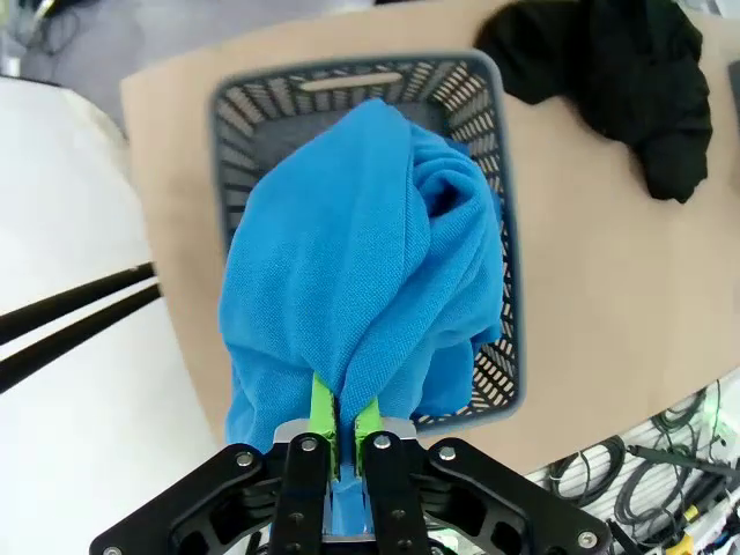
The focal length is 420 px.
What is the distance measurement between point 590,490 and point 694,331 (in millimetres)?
397

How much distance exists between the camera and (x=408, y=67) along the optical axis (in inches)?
11.75

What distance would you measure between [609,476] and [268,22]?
1.550 metres

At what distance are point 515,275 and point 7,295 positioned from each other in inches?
28.94

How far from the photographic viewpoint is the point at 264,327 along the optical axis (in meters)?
0.143

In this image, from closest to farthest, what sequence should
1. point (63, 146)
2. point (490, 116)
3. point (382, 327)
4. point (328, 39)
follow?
point (382, 327), point (490, 116), point (328, 39), point (63, 146)

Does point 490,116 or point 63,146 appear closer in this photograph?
point 490,116

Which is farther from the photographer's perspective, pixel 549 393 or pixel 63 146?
pixel 63 146

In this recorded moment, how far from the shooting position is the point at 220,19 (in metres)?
1.144

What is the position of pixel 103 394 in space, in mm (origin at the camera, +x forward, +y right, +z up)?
(589, -447, -194)

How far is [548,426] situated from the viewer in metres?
0.487

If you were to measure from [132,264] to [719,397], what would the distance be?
1.429 m

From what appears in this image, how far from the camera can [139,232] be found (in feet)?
3.479

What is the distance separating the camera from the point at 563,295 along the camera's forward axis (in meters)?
0.454

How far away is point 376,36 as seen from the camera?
39.0 cm

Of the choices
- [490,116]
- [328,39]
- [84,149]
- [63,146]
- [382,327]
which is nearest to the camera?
[382,327]

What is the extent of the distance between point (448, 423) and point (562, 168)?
304 mm

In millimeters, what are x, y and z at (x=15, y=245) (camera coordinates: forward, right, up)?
(584, -663, 63)

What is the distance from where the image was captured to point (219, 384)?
1.440 ft

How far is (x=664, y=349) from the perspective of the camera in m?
0.484

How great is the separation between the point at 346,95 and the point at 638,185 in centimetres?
37.0

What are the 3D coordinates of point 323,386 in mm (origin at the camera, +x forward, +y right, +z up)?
(128, -14, -34)

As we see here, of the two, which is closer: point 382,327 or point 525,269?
point 382,327
